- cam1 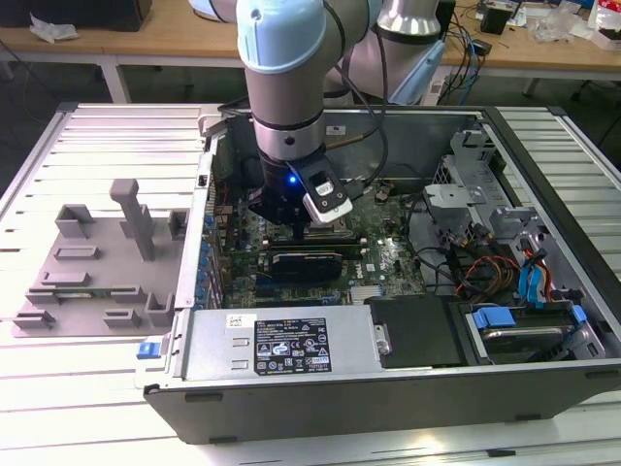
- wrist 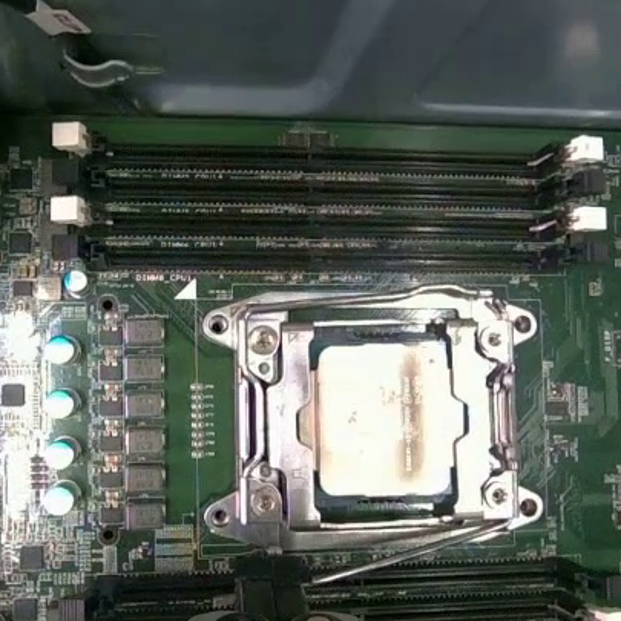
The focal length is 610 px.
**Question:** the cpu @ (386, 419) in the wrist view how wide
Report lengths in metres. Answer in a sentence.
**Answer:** I'd say 0.046 m.

